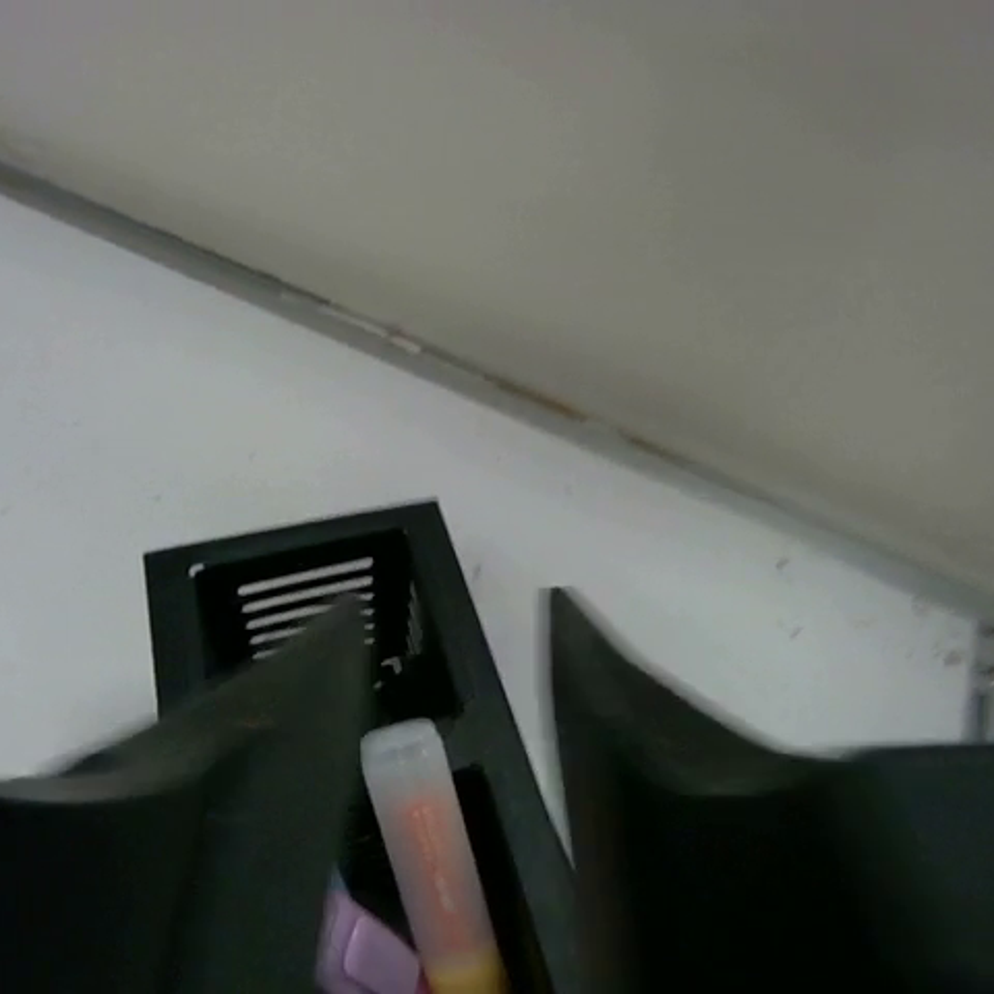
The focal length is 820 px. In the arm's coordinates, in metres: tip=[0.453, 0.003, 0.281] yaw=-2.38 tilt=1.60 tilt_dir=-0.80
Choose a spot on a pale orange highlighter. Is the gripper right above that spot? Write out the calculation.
Pale orange highlighter: pixel (419, 829)
Going straight down, the gripper lands at: (408, 828)
Offset right in the picture ~ 0.004 m
Offset up in the picture ~ 0.001 m
Picture right, in the arm's axes = (cos(yaw), sin(yaw)) = (cos(-2.38), sin(-2.38)) = (-0.724, -0.690)
Picture up, in the arm's axes = (-sin(yaw), cos(yaw)) = (0.690, -0.724)
Move = offset right * picture right + offset up * picture up = 0.004 * (-0.724, -0.690) + 0.001 * (0.690, -0.724) = (-0.002, -0.003) m
Goal = tip + move = (0.453, 0.003) + (-0.002, -0.003) = (0.451, 0.000) m
Length of the move = sqrt((-0.002)**2 + (-0.003)**2) = 0.004 m
Lined up (within 0.02 m)? 0.004 < 0.02, so yes
